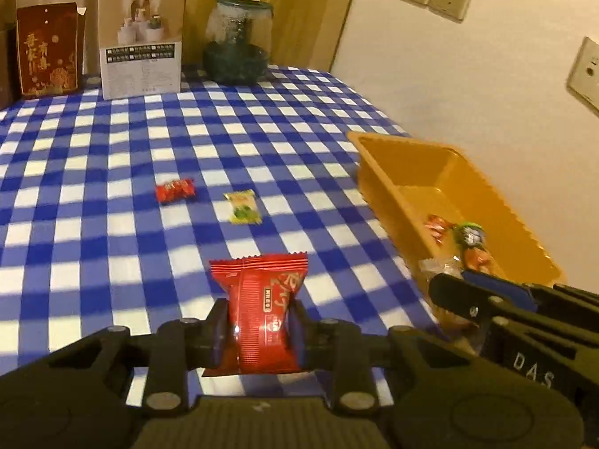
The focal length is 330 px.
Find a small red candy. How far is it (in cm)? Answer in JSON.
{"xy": [175, 190], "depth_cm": 33.2}
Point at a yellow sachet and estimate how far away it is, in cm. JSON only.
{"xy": [243, 208], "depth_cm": 33.4}
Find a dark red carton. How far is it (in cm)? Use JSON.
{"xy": [48, 56], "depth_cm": 40.6}
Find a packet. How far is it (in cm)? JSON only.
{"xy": [261, 314], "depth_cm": 14.1}
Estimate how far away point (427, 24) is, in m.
0.475
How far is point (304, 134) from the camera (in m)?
0.490
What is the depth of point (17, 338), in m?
0.196
